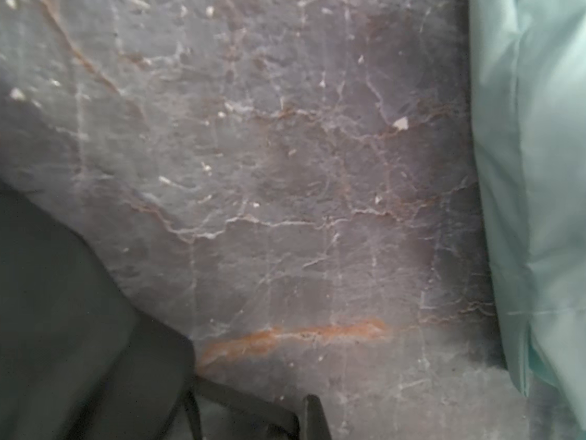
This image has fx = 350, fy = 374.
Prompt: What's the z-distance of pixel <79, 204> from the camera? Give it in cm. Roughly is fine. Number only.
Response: 8

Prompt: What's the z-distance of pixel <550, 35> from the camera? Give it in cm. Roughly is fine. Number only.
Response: 8

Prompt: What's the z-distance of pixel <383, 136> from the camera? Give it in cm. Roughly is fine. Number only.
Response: 10

